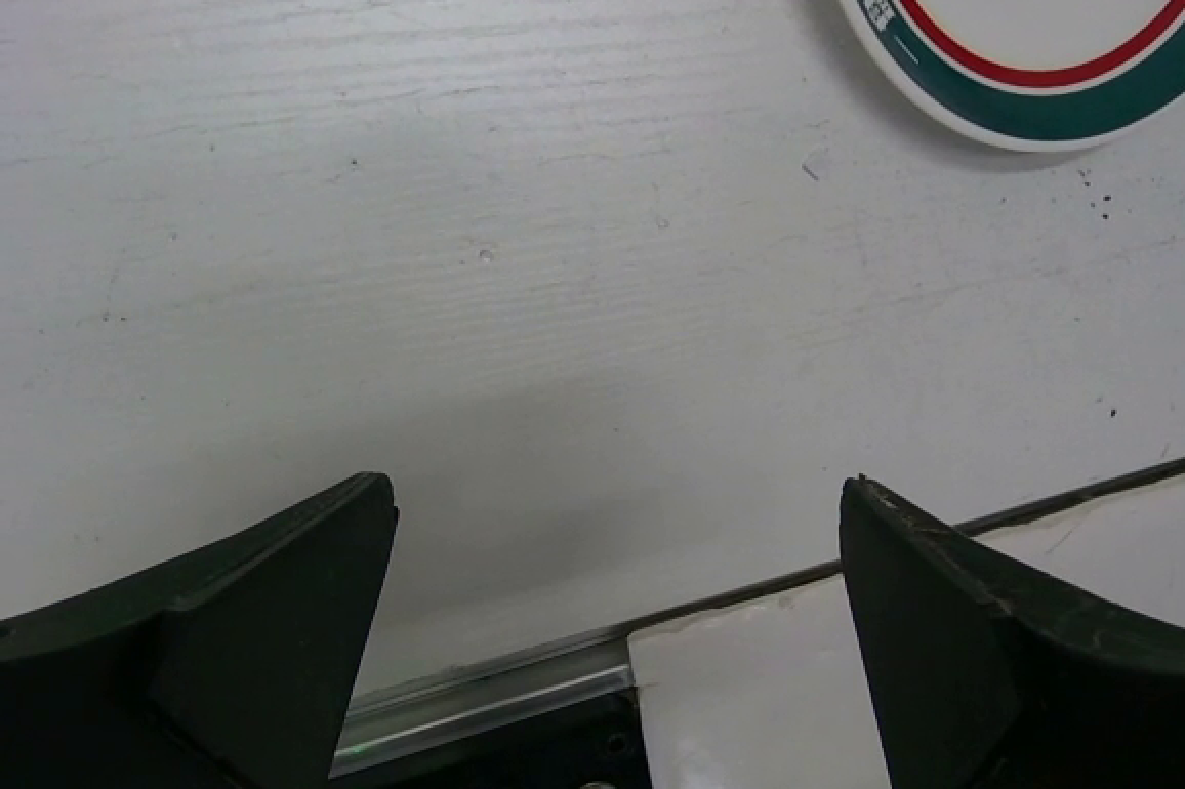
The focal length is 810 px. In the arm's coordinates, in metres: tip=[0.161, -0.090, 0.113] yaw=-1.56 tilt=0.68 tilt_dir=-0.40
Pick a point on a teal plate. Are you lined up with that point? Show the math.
Teal plate: pixel (1046, 9)
Going straight down, the gripper lands at: (520, 374)
Offset right in the picture ≈ 0.171 m
Offset up in the picture ≈ 0.110 m
Picture right, in the arm's axes = (cos(yaw), sin(yaw)) = (cos(-1.56), sin(-1.56)) = (0.011, -1.000)
Picture up, in the arm's axes = (-sin(yaw), cos(yaw)) = (1.000, 0.011)
Move = offset right × picture right + offset up × picture up = 0.171 × (0.011, -1.000) + 0.110 × (1.000, 0.011) = (0.112, -0.170) m
Goal = tip + move = (0.161, -0.090) + (0.112, -0.170) = (0.273, -0.260) m
Distance to move = √(0.112² + (-0.170)²) = 0.204 m
Lined up (within 0.02 m)? 0.204 ≥ 0.02, so no
